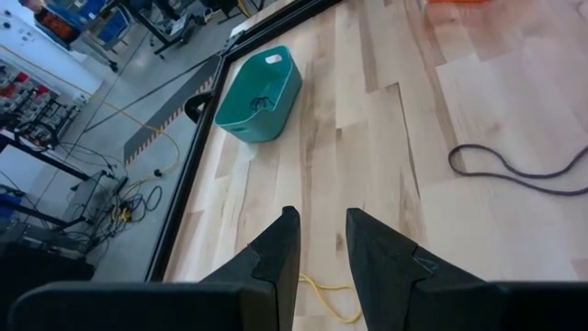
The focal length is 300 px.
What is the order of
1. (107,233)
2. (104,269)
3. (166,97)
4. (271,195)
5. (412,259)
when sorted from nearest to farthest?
(412,259) < (271,195) < (104,269) < (107,233) < (166,97)

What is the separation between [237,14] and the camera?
3.614 metres

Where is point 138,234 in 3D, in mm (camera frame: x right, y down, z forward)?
(-1172, 494, 2190)

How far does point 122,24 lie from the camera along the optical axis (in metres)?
5.495

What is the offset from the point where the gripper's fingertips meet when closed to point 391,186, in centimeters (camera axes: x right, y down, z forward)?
(8.6, -0.1, 19.2)

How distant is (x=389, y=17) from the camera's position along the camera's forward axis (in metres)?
0.452

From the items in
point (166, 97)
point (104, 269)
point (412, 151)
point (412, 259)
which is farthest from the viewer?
point (166, 97)

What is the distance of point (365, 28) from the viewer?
0.473m

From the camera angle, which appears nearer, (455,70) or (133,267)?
(455,70)

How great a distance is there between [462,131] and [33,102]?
6647 millimetres

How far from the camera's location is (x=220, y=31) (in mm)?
3616

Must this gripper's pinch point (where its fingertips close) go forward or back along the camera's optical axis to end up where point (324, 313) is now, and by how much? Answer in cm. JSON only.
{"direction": "forward", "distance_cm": 16.1}

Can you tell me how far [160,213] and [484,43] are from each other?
2255 millimetres

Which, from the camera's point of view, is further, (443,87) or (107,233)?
(107,233)

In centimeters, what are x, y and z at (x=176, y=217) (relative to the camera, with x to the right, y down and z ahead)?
(-19.0, 7.8, 47.1)

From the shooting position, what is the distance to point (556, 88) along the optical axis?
26.2 centimetres

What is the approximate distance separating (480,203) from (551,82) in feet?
0.440

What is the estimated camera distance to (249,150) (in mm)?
471

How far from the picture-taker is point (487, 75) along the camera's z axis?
0.307m

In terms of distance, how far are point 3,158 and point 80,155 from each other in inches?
28.40

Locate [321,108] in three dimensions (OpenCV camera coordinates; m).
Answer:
(0.035, -0.087, 0.430)

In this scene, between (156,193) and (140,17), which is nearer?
(156,193)

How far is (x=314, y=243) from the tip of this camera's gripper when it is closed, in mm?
215

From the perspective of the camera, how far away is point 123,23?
5503 millimetres

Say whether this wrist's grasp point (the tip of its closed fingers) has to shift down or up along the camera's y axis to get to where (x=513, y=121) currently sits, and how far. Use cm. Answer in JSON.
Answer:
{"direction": "up", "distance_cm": 6.1}

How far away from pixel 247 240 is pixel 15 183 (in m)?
4.361

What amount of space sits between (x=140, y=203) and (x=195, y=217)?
7.498 ft
